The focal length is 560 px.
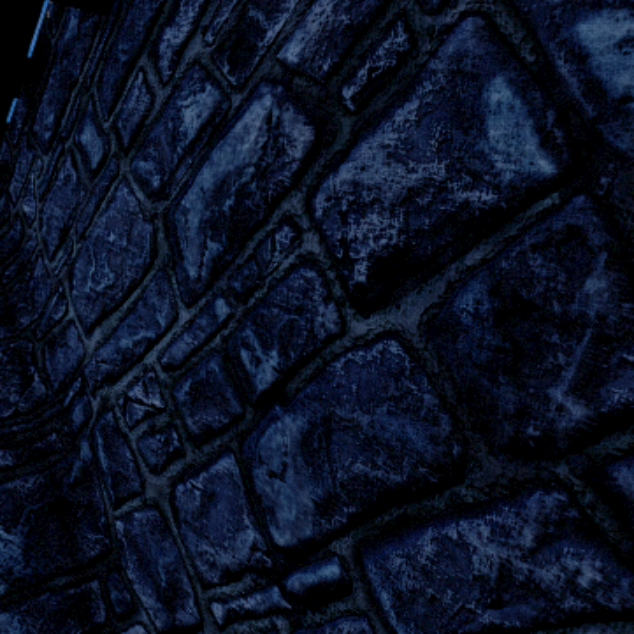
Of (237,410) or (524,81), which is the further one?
(237,410)

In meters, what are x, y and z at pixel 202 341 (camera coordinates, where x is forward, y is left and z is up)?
(2.86, 0.60, -0.13)

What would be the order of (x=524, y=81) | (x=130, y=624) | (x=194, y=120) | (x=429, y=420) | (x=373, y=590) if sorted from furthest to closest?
(x=130, y=624), (x=194, y=120), (x=373, y=590), (x=429, y=420), (x=524, y=81)

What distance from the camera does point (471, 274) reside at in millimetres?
1886

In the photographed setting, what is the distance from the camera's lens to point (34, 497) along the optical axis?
400 centimetres

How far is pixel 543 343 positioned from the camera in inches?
69.4

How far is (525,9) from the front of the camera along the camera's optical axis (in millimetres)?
1712

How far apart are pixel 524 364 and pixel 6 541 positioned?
3.77 metres

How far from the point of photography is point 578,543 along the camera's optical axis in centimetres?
175

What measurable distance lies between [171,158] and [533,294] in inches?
78.2

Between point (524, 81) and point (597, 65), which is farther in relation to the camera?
point (524, 81)

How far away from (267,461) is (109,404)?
61.1 inches

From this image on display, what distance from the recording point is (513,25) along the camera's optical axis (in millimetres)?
1737

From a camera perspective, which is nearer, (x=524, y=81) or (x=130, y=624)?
(x=524, y=81)

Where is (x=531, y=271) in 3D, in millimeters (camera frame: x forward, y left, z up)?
(1768, -603, 136)

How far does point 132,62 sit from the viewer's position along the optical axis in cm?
312

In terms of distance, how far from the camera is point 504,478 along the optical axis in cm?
187

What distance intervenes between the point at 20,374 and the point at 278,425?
2.93m

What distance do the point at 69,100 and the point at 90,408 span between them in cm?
220

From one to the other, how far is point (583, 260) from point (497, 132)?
1.49 feet

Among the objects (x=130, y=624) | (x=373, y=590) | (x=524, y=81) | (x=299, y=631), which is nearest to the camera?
(x=524, y=81)

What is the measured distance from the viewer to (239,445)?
273 centimetres

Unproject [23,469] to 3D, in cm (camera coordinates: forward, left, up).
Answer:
(406, 228, -119)
